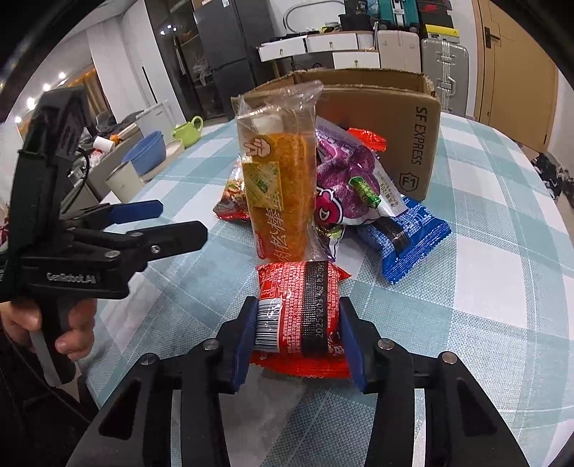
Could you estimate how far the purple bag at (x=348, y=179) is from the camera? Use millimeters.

149 millimetres

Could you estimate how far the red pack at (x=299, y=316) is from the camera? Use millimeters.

108 millimetres

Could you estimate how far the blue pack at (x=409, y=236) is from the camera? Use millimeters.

148 millimetres

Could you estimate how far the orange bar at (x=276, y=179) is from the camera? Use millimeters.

128 millimetres

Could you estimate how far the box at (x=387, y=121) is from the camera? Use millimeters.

153 millimetres

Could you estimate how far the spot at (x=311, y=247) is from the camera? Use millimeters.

166 millimetres

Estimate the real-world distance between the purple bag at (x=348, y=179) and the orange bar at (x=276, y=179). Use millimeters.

54 millimetres

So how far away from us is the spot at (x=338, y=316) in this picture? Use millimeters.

110 millimetres

